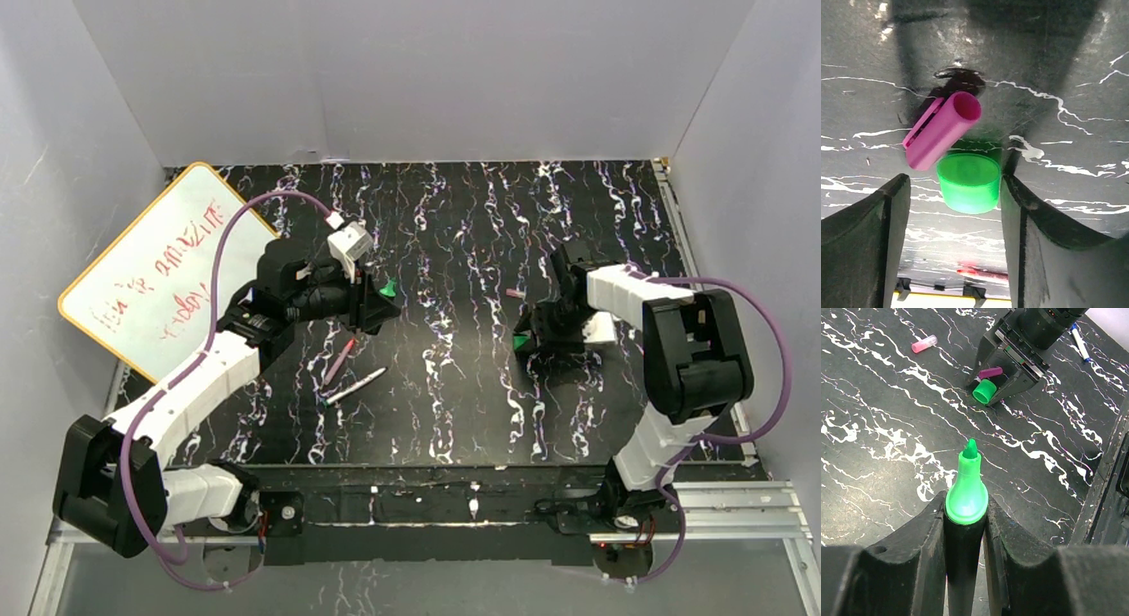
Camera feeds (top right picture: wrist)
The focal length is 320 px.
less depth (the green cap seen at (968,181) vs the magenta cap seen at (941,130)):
The magenta cap
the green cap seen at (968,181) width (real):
1.0in
